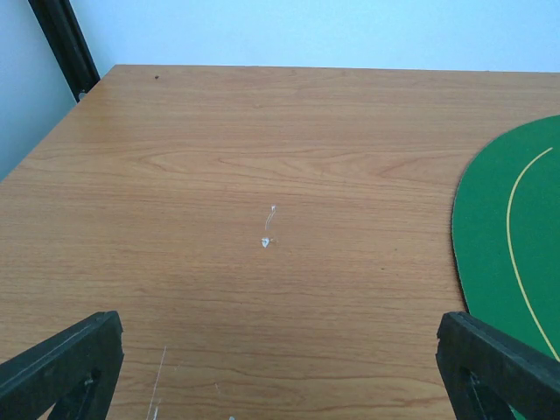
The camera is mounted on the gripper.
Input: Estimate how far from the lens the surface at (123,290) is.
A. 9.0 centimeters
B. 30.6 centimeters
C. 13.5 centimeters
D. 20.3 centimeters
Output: D
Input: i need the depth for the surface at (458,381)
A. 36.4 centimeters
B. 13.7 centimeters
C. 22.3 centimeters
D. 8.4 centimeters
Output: D
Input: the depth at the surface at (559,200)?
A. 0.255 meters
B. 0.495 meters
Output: A
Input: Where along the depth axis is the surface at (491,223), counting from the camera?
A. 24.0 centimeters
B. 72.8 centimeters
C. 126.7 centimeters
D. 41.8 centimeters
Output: A
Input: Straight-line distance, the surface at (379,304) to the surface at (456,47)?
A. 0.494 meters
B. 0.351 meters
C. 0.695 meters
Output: B
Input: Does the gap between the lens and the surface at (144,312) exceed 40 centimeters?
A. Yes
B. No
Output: B
